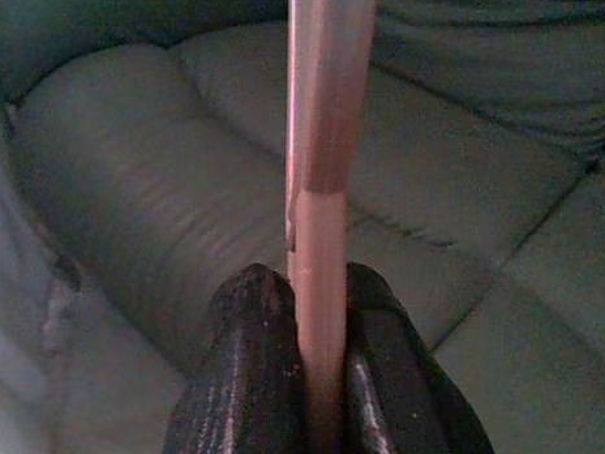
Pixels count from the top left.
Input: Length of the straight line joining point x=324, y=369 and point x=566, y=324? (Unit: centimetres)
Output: 45.0 cm
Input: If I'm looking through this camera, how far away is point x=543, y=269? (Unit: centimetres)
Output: 49.9 cm
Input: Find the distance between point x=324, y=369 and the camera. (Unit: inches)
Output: 2.6 in
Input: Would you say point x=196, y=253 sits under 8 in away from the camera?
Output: Nope
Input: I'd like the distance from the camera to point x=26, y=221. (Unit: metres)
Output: 0.803 m
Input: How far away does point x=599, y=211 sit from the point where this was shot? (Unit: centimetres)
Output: 57.9 cm
